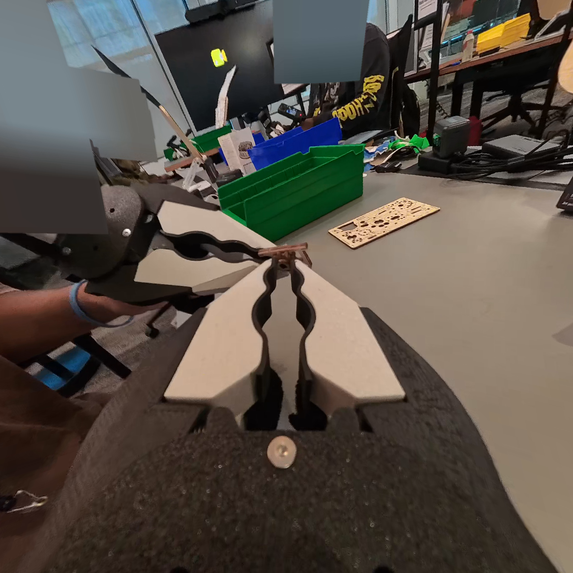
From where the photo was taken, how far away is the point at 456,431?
0.185ft

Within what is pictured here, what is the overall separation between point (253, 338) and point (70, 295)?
299 mm

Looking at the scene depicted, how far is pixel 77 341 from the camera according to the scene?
1.894 ft

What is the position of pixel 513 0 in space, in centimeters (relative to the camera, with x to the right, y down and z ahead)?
(318.0, -399.8, 336.4)

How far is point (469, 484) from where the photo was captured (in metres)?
0.05

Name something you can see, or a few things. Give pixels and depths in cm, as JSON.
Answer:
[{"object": "charger", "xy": [446, 139], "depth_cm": 47.4}, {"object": "assembly", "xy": [286, 250], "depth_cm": 15.2}, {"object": "seated person", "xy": [356, 99], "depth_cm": 104.5}, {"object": "punched wooden sheet", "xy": [384, 221], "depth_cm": 42.3}, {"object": "green bin", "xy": [294, 192], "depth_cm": 46.0}]

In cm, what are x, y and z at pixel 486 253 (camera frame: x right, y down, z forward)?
(24.6, -4.1, 29.5)

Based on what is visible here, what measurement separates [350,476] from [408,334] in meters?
0.23

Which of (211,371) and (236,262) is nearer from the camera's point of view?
(211,371)

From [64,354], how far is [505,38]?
3.94 metres

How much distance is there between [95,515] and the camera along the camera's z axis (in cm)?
4.1

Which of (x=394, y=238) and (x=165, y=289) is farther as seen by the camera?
(x=394, y=238)

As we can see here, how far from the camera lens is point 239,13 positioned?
2807mm

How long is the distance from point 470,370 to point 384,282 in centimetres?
13.6

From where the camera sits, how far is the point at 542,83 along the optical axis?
6.763 feet

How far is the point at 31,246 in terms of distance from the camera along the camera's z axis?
0.16m

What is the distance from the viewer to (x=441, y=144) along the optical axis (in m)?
0.48
